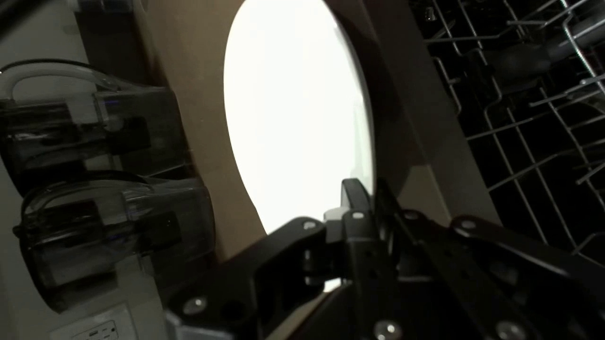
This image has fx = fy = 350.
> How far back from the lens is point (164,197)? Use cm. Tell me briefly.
The estimated depth of point (164,197) from the camera is 55.8 cm.
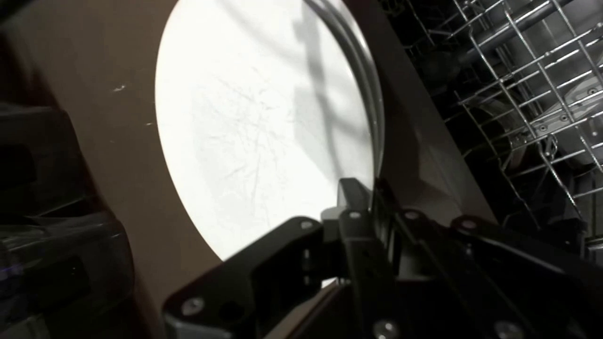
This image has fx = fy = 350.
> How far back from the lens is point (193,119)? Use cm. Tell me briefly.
The estimated depth of point (193,119) from the camera is 24.8 cm.
